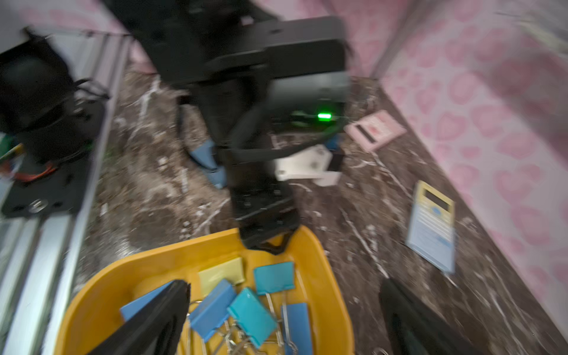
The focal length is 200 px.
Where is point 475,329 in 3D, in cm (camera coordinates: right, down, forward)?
(30.1, 21.9, 30.8)

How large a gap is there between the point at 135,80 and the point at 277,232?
426 millimetres

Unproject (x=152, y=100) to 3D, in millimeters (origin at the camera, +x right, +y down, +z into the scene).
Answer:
(-254, -142, 390)

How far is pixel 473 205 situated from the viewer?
1.523 ft

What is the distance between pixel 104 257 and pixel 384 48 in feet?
2.704

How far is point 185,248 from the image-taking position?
0.215 m

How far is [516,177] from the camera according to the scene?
41.0 cm

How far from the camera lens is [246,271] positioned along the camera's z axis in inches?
10.57

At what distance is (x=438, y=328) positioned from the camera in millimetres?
64

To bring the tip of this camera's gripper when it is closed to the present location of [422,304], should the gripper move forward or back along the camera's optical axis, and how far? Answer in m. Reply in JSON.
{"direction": "back", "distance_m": 0.020}

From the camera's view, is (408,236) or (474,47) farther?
(474,47)

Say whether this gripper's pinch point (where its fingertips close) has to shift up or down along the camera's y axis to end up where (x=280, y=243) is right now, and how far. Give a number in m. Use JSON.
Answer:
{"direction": "down", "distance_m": 0.024}

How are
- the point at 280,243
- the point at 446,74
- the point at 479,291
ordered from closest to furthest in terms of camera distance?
the point at 280,243, the point at 479,291, the point at 446,74

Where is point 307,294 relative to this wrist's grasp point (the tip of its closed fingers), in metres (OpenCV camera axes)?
(0.034, 0.097, 0.176)

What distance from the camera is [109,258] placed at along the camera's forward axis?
0.800ft

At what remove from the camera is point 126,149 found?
12.73 inches

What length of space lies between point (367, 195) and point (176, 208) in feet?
1.132

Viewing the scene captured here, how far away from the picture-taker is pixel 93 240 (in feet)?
0.817

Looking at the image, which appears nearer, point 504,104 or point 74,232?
point 74,232

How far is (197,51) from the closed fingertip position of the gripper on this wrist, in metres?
0.130

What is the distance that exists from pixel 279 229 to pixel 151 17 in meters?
0.181

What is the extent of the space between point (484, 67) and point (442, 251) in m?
0.413

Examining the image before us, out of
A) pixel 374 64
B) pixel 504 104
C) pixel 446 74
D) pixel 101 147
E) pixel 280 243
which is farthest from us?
pixel 374 64

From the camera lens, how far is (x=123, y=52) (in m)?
0.438

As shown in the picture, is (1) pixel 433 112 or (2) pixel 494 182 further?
(1) pixel 433 112

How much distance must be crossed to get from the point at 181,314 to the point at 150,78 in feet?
1.571

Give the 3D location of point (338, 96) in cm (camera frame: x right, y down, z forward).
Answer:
(3.8, -5.1, 13.4)
